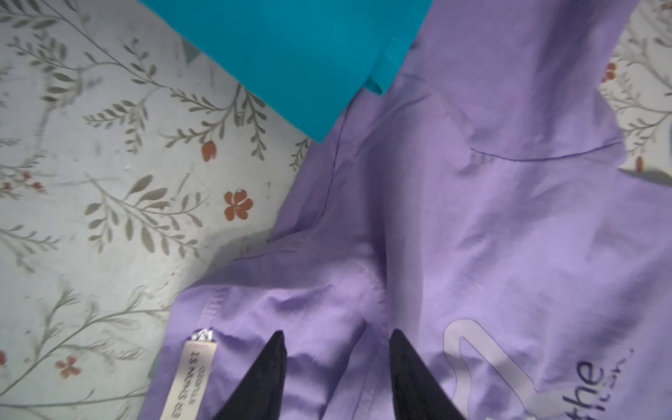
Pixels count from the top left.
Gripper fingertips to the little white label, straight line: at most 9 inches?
yes
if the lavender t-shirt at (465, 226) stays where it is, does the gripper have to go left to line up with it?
no
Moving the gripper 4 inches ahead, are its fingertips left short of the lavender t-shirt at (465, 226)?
no
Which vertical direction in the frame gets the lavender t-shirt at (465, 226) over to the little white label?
down
